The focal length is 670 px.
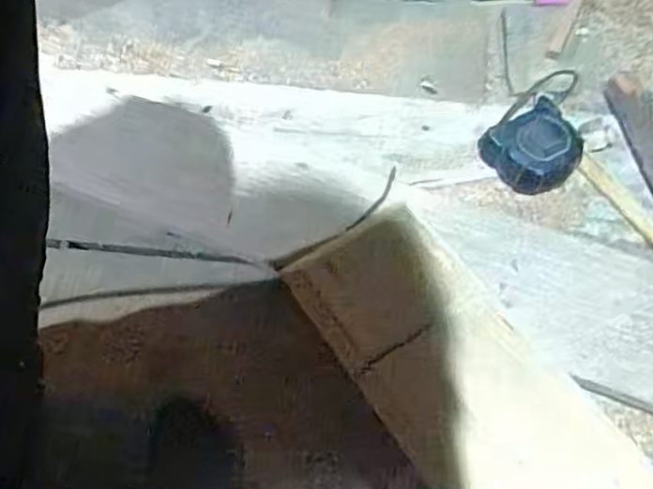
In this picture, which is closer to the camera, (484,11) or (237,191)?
(237,191)

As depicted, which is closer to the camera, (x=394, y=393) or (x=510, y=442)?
(x=510, y=442)

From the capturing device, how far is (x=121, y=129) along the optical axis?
1.944 ft

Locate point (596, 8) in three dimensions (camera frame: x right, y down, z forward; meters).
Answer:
(0.255, -0.223, 0.635)

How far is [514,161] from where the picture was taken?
1.795 feet

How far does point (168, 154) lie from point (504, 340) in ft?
1.069

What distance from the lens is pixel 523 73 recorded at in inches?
24.46

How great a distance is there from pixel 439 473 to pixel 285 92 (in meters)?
0.377

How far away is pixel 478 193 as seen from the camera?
1.819 feet

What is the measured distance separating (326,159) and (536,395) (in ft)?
0.871

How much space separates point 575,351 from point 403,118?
25.3 centimetres

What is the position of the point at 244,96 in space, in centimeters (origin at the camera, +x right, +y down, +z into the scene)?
(-7.6, -13.6, 62.0)

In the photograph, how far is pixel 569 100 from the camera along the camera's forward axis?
60.3 cm

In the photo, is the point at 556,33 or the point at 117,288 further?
the point at 556,33

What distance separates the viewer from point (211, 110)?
606 mm

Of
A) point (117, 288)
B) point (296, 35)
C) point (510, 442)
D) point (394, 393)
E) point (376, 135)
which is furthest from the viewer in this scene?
point (296, 35)

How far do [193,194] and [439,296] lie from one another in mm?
231

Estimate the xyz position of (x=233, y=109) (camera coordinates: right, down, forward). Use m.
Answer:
(-0.084, -0.122, 0.606)

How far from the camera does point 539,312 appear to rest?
1.584 feet

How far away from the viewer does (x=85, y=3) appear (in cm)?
68.8

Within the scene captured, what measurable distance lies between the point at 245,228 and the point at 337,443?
0.629 feet

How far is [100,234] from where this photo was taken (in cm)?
55.4

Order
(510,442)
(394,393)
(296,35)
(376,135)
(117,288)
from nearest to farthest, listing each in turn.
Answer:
(510,442), (394,393), (117,288), (376,135), (296,35)
